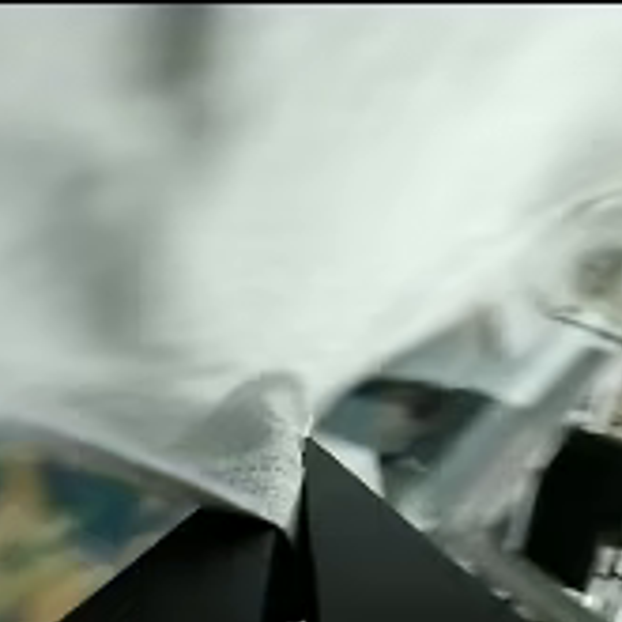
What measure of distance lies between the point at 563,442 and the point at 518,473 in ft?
0.254

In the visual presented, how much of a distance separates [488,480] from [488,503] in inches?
0.70

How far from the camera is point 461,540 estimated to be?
0.663m

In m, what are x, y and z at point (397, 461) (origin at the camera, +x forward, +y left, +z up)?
(0.569, -0.055, -0.095)

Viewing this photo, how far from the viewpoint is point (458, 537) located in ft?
2.190

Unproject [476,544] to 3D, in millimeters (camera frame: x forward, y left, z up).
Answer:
(657, -121, -170)

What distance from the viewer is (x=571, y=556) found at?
2.588 ft

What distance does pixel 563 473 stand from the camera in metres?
0.785

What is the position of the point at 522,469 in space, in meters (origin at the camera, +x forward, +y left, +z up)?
(0.749, -0.174, -0.131)

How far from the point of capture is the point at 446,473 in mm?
613

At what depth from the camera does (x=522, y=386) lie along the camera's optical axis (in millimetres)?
710

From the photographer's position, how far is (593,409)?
0.931m

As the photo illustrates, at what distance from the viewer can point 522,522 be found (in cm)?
79.8

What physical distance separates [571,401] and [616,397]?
261 mm

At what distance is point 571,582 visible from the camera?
792 mm

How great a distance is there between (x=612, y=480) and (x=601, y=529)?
0.144ft
